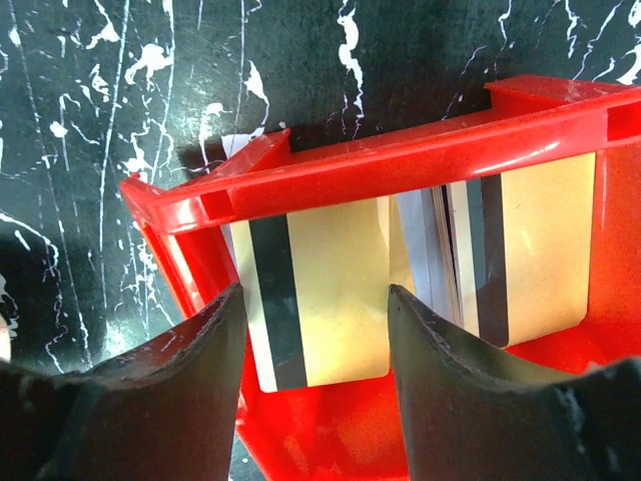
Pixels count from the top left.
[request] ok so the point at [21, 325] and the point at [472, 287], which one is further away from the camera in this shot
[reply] point at [21, 325]
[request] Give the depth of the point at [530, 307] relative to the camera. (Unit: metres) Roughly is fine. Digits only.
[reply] 0.16
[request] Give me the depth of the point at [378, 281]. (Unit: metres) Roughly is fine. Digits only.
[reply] 0.15
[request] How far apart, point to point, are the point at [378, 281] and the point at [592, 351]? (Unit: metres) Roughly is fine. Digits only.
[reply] 0.10
